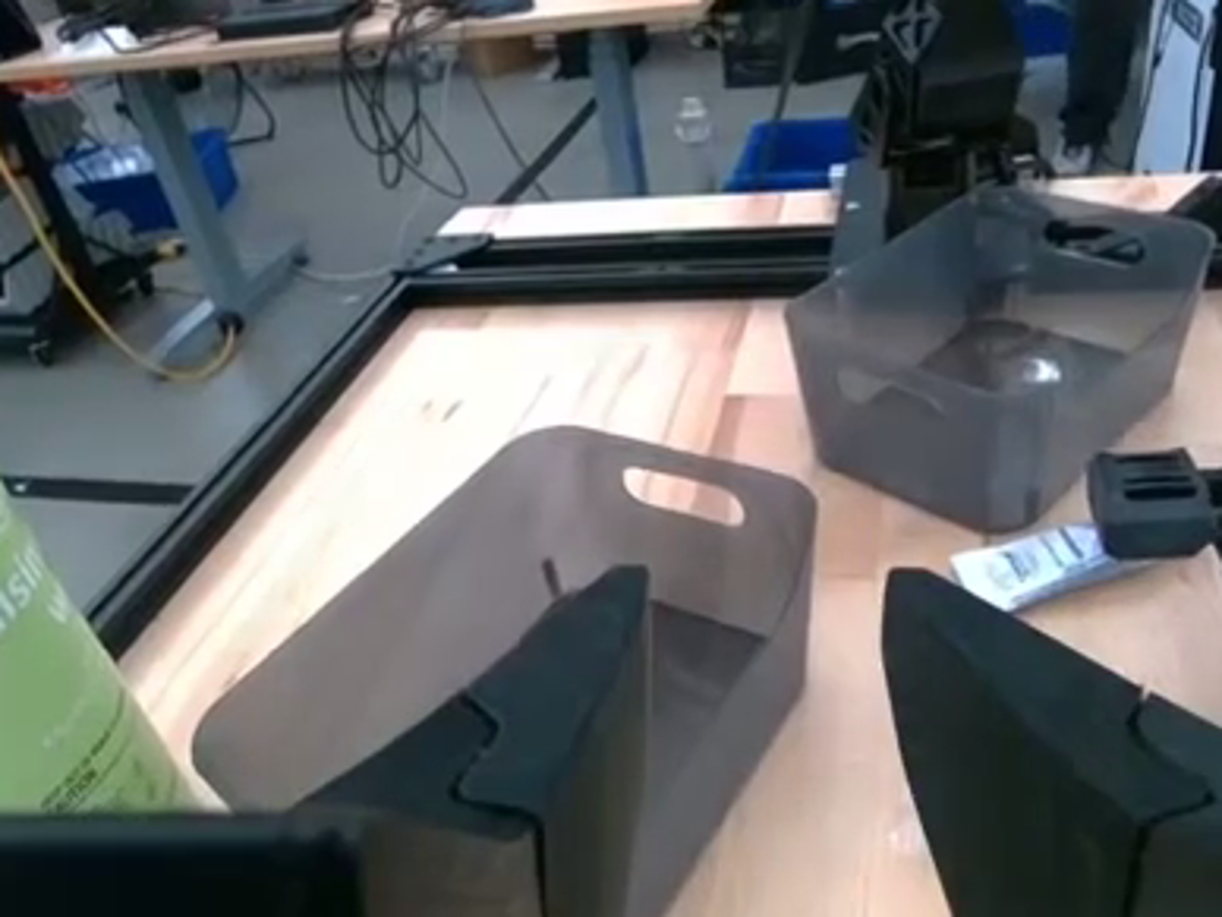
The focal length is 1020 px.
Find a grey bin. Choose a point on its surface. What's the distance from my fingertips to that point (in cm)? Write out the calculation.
Where the fingertips would meet: at (773, 622), depth ≈ 11.0 cm
Grey bin: at (990, 341), depth ≈ 59.1 cm
Forward = object depth − fingertip depth = 59.1 − 11.0 = 48.1 cm
Right of the fingertips ≈ 17.1 cm
Down from the fingertips ≈ -7.8 cm
Total distance = √(forward² + right² + down²) = √(48.1² + 17.1² + (-7.8)²) = 51.6 cm
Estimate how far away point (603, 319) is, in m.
0.68
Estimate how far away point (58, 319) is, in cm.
278.6
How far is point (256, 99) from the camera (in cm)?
466.2
